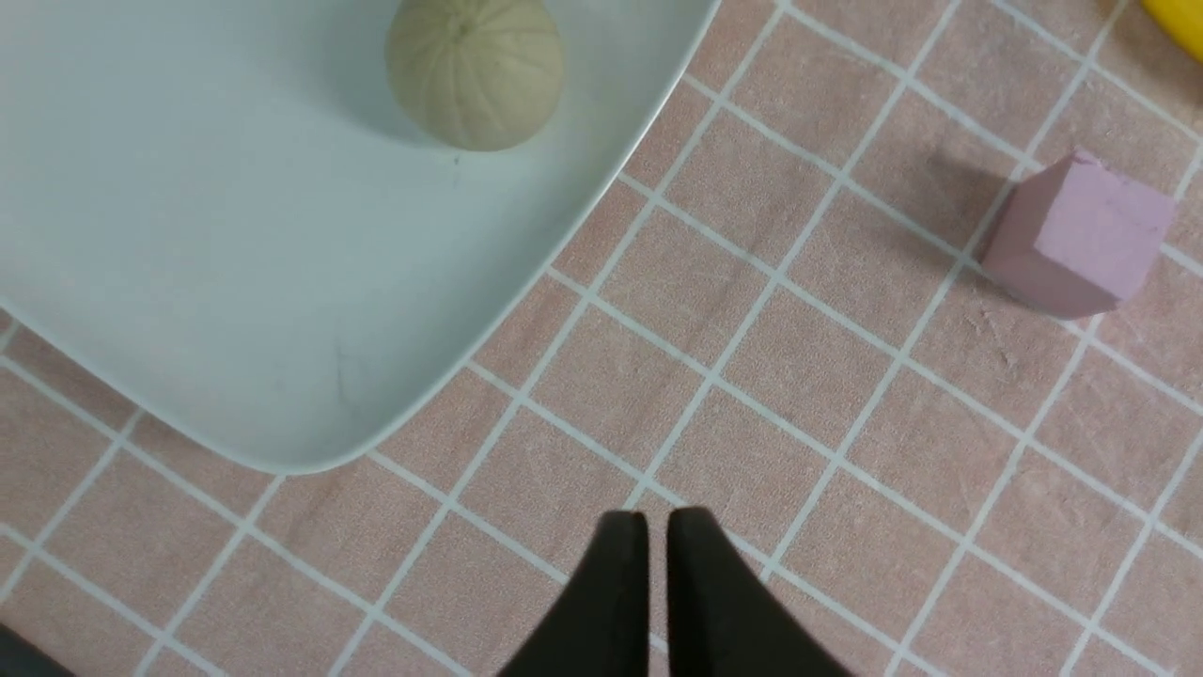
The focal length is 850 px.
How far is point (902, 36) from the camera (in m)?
0.296
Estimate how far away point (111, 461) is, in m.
0.276
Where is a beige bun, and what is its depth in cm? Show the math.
Position in the image: (476, 70)
Edge pixels: (387, 75), (564, 75)
Size in pixels = 564 - 387 = 177 px
Actual size ~ 5.1 cm
Distance from the camera = focal length * actual size / size in pixels = 850 * 5.1 / 177 = 24.5 cm
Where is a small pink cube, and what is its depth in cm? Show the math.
Position in the image: (1076, 234)
Edge pixels: (1006, 202), (1146, 277)
Size in pixels = sqrt((1146 - 1006)**2 + (277 - 202)**2) = 159 px
Actual size ~ 4.9 cm
Distance from the camera = focal length * actual size / size in pixels = 850 * 4.9 / 159 = 26.2 cm
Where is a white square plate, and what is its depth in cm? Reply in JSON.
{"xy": [234, 311], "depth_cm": 27.4}
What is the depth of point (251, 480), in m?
0.276
